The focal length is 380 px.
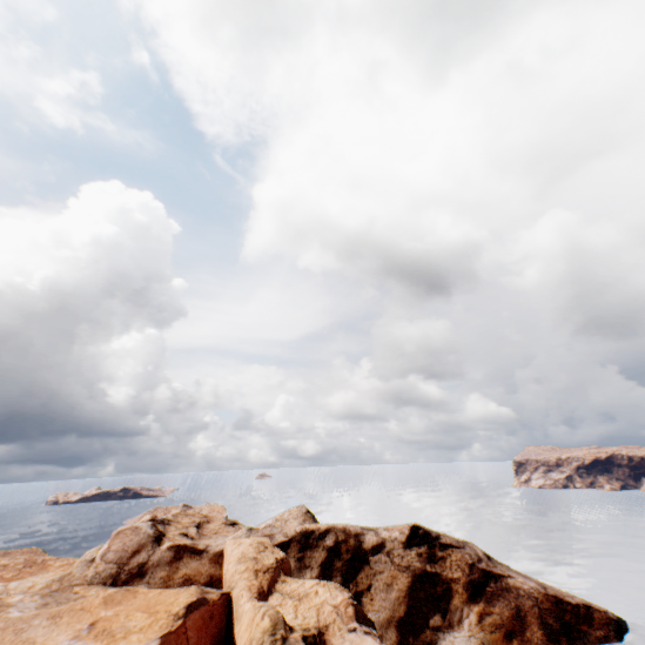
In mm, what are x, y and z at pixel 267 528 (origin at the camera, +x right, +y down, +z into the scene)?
(-6726, 24881, 45163)

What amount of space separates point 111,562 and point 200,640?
69.0ft

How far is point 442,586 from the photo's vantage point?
3907 cm

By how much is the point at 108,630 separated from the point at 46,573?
91.7 ft

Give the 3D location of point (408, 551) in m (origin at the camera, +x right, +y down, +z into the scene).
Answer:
(8.93, 24.85, 41.23)

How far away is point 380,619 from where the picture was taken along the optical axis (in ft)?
122

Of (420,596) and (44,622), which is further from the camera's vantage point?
(420,596)

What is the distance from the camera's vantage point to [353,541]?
4165 cm

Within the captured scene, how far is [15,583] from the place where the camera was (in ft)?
123

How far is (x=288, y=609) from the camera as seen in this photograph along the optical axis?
2752 centimetres

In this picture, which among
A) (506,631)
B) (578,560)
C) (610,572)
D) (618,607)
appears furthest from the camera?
(578,560)

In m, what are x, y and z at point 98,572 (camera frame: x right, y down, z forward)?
(-22.71, 25.63, 37.90)

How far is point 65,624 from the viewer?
2278 centimetres

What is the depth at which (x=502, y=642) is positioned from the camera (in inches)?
1424

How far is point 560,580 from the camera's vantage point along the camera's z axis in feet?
176

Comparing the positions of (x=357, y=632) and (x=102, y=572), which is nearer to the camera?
(x=357, y=632)

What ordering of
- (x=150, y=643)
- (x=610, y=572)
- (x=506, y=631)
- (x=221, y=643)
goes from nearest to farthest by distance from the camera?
(x=150, y=643) < (x=221, y=643) < (x=506, y=631) < (x=610, y=572)

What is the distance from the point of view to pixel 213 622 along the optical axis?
2554 cm

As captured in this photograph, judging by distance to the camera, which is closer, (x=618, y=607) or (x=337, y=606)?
(x=337, y=606)

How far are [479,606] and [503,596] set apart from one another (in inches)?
111

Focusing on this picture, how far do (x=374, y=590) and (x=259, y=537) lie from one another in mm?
12677

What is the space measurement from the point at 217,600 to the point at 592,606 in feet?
121

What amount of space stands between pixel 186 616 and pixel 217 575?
1620 centimetres
